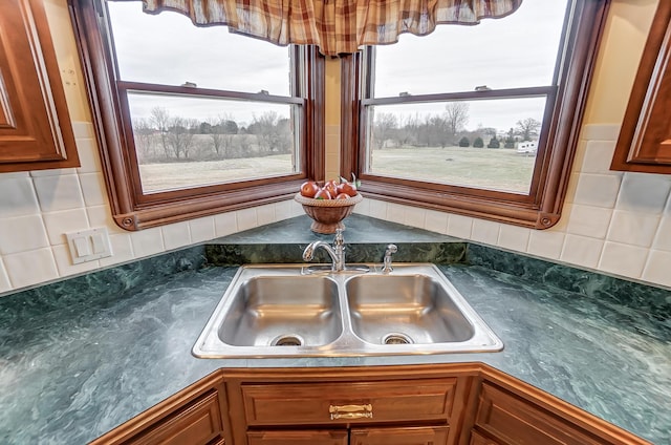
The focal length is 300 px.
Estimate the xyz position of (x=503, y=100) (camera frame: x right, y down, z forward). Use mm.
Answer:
(669, -485, 1181)

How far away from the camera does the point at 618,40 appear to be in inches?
34.3

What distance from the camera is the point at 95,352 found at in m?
0.76

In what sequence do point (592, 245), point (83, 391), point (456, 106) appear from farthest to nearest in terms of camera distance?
point (456, 106) → point (592, 245) → point (83, 391)

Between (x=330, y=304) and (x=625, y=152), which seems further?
(x=330, y=304)

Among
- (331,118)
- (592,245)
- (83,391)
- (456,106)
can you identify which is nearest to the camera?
(83,391)

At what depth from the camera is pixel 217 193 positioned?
1.32 meters

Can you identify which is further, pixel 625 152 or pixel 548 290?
pixel 548 290

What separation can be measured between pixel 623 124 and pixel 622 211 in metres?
0.37

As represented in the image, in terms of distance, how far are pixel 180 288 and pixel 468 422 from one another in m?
1.00

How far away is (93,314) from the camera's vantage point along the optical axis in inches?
36.4

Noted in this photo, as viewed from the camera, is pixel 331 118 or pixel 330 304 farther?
pixel 331 118

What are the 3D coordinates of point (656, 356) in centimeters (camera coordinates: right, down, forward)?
(82, 34, 76)

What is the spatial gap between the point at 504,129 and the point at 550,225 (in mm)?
415

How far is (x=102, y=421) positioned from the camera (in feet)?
1.90

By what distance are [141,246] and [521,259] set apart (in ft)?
4.68

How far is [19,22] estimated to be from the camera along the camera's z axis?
22.9 inches

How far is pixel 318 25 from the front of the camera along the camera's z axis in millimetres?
1314

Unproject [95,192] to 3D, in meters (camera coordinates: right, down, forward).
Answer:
(-0.77, -0.10, 0.96)

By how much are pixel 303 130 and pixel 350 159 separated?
0.29 meters

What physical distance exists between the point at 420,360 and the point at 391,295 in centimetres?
48

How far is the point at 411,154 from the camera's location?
58.6 inches

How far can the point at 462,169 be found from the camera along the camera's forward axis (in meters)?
1.34
